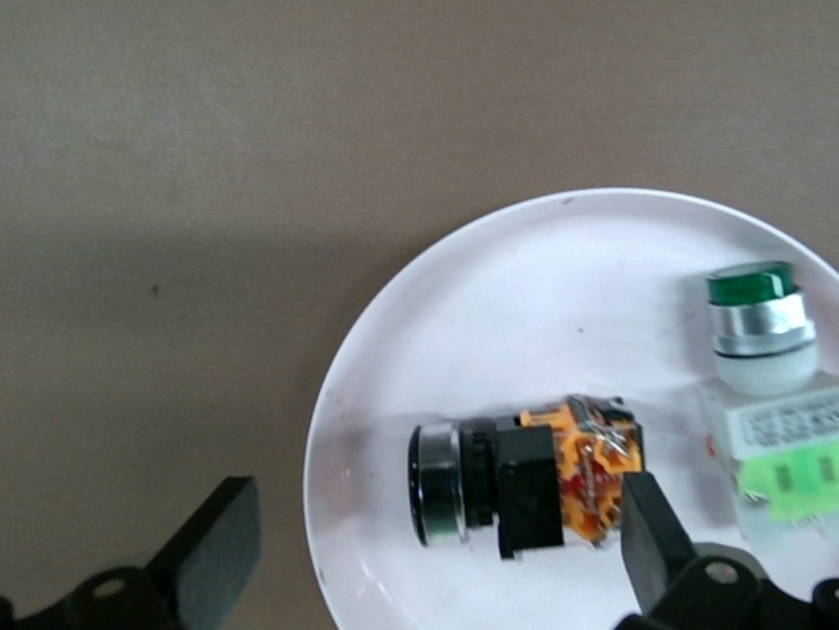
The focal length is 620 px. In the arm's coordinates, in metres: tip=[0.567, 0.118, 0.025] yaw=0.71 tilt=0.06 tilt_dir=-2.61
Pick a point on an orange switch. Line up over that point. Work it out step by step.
Orange switch: at (516, 478)
Where the gripper would land: (447, 475)
Offset right in the image ≈ 0.019 m
Offset up in the image ≈ -0.001 m
Image right, in the arm's axes = (cos(yaw), sin(yaw)) = (cos(0.71), sin(0.71)) = (0.758, 0.652)
Image up, in the arm's axes = (-sin(yaw), cos(yaw)) = (-0.652, 0.758)
Move = offset right * image right + offset up * image up = 0.019 * (0.758, 0.652) + (-0.001) * (-0.652, 0.758) = (0.015, 0.012) m
Goal = tip + move = (0.567, 0.118) + (0.015, 0.012) = (0.582, 0.130) m
Distance to move = sqrt(0.015^2 + 0.012^2) = 0.019 m
Already lined up (within 0.02 m)? 0.019 < 0.02, so yes
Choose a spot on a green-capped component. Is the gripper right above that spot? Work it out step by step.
Green-capped component: at (763, 384)
Where the gripper would land: (447, 475)
Offset right in the image ≈ 0.088 m
Offset up in the image ≈ 0.024 m
Image right, in the arm's axes = (cos(yaw), sin(yaw)) = (cos(0.71), sin(0.71)) = (0.758, 0.652)
Image up, in the arm's axes = (-sin(yaw), cos(yaw)) = (-0.652, 0.758)
Move = offset right * image right + offset up * image up = 0.088 * (0.758, 0.652) + 0.024 * (-0.652, 0.758) = (0.051, 0.076) m
Goal = tip + move = (0.567, 0.118) + (0.051, 0.076) = (0.618, 0.194) m
Distance to move = sqrt(0.051^2 + 0.076^2) = 0.092 m
Lined up (within 0.02 m)? 0.092 >= 0.02, so no
